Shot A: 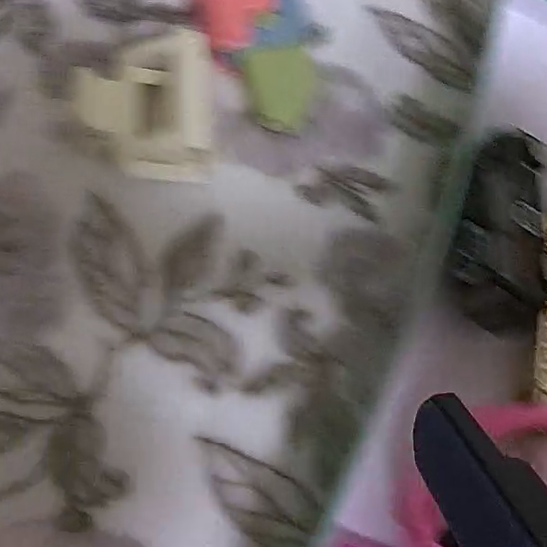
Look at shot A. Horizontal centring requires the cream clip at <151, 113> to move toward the right.
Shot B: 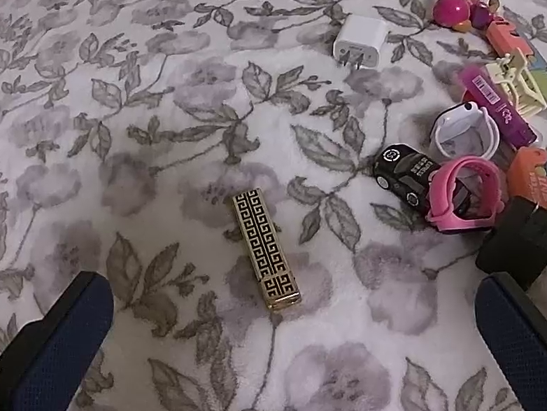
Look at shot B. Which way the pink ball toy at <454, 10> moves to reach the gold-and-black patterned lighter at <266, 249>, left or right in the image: left.
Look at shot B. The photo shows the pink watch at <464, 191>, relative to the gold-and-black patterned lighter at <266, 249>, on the right.
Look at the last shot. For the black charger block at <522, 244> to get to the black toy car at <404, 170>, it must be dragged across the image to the left.
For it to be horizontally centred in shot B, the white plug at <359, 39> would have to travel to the left.
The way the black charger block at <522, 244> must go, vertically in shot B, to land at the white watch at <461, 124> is up.
